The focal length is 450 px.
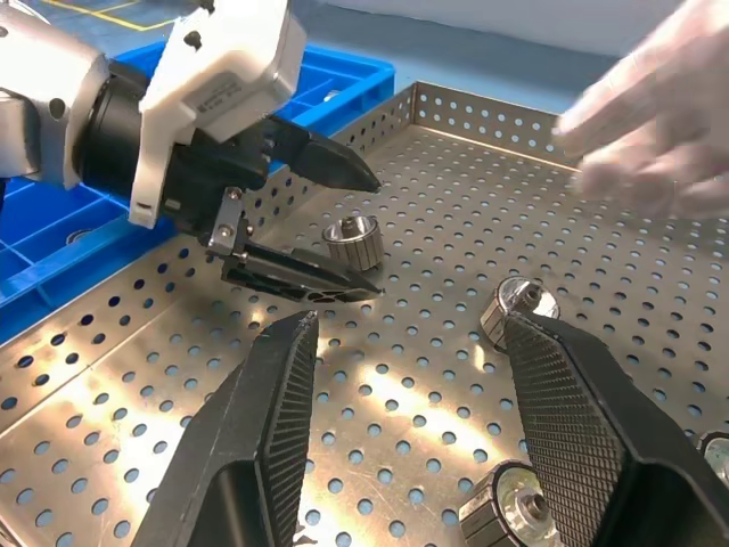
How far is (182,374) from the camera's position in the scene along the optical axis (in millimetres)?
241

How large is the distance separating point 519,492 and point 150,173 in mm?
187

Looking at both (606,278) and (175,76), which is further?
(606,278)

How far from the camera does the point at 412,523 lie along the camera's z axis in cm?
19.0

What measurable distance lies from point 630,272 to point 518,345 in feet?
0.833

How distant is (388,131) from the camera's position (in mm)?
421

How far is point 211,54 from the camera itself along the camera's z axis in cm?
13.6

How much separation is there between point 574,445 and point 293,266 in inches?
6.53

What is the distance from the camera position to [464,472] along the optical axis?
207mm

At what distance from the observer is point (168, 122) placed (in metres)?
0.155

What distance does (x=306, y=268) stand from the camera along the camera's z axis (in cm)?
22.3

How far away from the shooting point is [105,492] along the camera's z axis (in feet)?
0.644

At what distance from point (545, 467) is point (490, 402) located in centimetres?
16.0

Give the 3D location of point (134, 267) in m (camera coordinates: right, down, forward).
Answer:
(-0.122, -0.004, 0.244)

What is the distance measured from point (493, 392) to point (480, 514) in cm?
7.7

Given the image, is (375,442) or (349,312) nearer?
(375,442)

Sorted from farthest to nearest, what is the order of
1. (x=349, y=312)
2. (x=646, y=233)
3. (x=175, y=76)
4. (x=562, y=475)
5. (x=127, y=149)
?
(x=646, y=233) > (x=349, y=312) > (x=127, y=149) > (x=175, y=76) > (x=562, y=475)

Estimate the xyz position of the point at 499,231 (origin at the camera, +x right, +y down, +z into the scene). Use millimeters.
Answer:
(104, -31, 332)

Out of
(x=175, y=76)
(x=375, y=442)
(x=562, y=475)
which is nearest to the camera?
(x=562, y=475)

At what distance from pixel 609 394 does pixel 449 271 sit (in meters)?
0.236

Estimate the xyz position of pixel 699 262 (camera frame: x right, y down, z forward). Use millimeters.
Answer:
(238, -8, 310)

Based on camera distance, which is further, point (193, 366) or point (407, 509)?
point (193, 366)

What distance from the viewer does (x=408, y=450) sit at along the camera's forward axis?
0.216 meters
